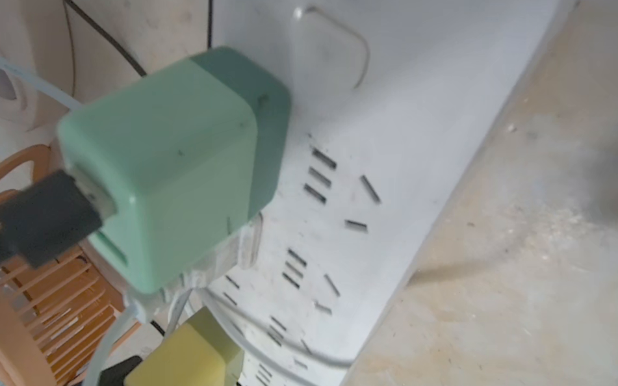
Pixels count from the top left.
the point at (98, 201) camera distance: 8.8 cm
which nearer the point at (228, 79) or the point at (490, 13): the point at (490, 13)
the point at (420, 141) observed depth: 8.8 cm
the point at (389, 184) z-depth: 9.9 cm
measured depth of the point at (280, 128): 10.6 cm
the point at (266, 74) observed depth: 10.2 cm
